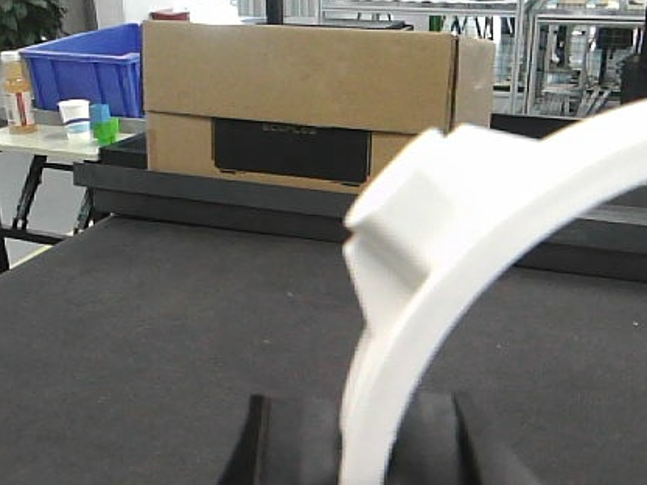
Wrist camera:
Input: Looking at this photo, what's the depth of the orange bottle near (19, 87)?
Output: About 175.2 cm
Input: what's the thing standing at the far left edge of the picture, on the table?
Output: it's a bottle with an orange-coloured drink in it.
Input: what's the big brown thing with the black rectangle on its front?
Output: it's a cardboard box.
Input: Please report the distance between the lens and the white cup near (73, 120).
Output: About 172.4 cm
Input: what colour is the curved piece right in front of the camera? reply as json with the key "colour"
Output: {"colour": "white"}
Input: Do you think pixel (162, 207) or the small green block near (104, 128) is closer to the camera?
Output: Pixel (162, 207)
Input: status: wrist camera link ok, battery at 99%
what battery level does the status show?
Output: 99%
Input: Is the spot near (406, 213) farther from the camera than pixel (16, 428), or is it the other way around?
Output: Pixel (16, 428)
